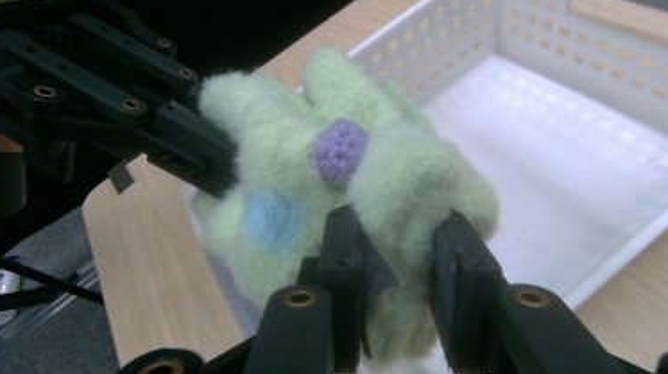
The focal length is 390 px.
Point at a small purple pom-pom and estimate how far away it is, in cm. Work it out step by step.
Position in the image: (341, 142)
Endpoints: (318, 140), (359, 161)
Size in pixels = sqrt((359 - 318)^2 + (161 - 140)^2) = 46 px
True size: about 1.1 cm
Distance from the camera = focal length * true size / size in pixels = 390 * 1.1 / 46 = 9.3 cm
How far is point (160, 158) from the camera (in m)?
0.134
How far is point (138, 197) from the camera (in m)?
0.389
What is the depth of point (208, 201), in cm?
14.3
